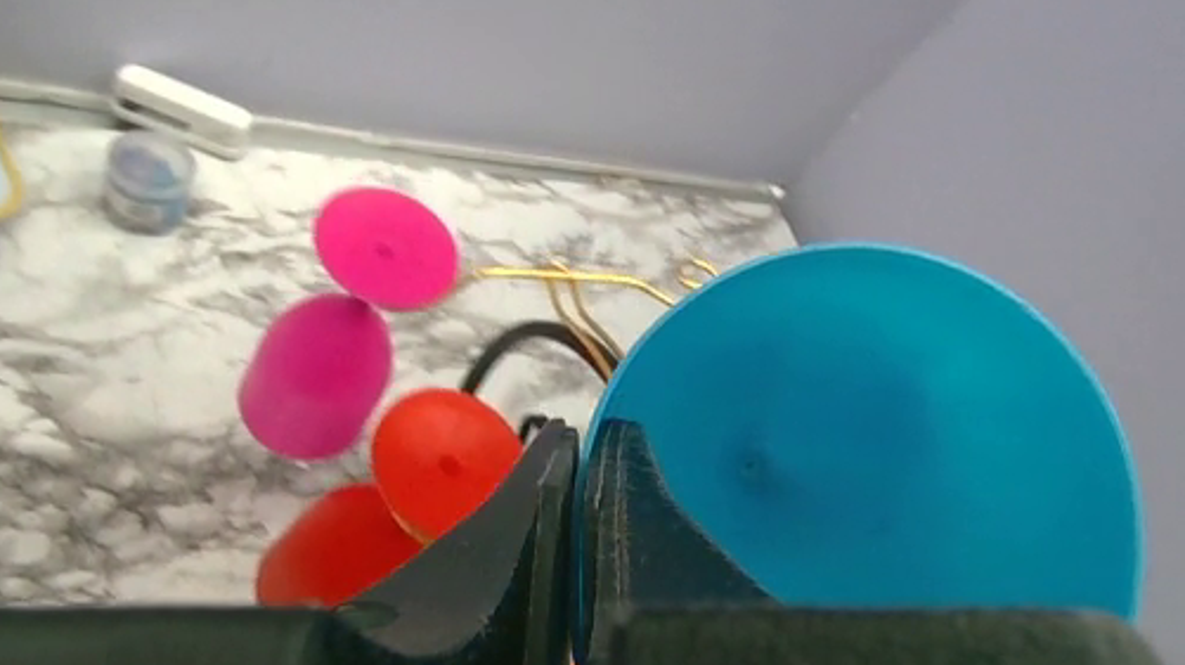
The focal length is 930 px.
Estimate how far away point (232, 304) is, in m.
0.704
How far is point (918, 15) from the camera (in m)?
1.010
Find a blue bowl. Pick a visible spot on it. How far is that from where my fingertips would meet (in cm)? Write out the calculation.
Where the fingertips would meet: pixel (590, 440), depth ≈ 14.9 cm
Blue bowl: pixel (866, 417), depth ≈ 16.8 cm
Ahead = object depth - fingertip depth = 16.8 - 14.9 = 1.9 cm
Right of the fingertips ≈ 4.9 cm
Down from the fingertips ≈ -0.2 cm
Straight-line distance = √(ahead² + right² + down²) = √(1.9² + 4.9² + (-0.2)²) = 5.3 cm
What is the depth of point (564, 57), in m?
0.894
